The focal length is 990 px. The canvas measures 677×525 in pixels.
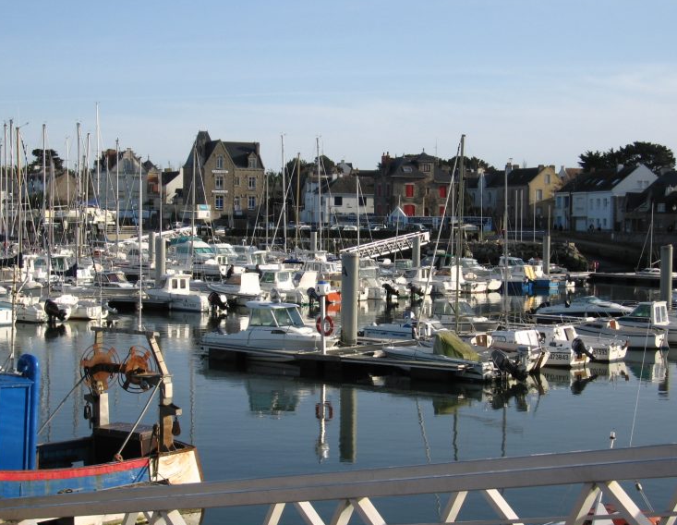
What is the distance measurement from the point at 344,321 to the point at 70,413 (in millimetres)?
12852

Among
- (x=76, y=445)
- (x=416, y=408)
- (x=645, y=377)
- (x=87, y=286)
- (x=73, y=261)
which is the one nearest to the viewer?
(x=76, y=445)

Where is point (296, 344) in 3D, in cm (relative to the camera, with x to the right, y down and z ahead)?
(-149, 294, 3538)

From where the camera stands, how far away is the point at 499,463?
6794mm

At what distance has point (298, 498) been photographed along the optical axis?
284 inches

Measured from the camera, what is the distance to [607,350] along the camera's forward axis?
38.2 metres

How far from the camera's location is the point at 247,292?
192 ft

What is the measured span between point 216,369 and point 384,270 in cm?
3846

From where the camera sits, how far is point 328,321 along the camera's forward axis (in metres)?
34.9

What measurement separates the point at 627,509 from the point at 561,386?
28.1 meters

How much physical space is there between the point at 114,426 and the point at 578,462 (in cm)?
1339

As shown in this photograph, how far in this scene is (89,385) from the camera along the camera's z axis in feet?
61.0

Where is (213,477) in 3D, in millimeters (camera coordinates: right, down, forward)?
(-2600, 4478, 20563)

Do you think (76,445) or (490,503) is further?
(76,445)

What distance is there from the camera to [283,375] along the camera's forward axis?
1344 inches

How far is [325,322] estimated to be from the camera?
114ft

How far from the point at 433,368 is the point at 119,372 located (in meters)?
16.7

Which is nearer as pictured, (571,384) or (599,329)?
(571,384)

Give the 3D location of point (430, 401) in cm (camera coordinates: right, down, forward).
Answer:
(281, 422, 2992)

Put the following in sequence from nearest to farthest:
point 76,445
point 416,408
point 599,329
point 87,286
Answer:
point 76,445, point 416,408, point 599,329, point 87,286

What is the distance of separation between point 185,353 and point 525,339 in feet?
45.0

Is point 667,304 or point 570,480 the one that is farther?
point 667,304

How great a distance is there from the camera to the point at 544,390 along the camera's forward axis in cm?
3268
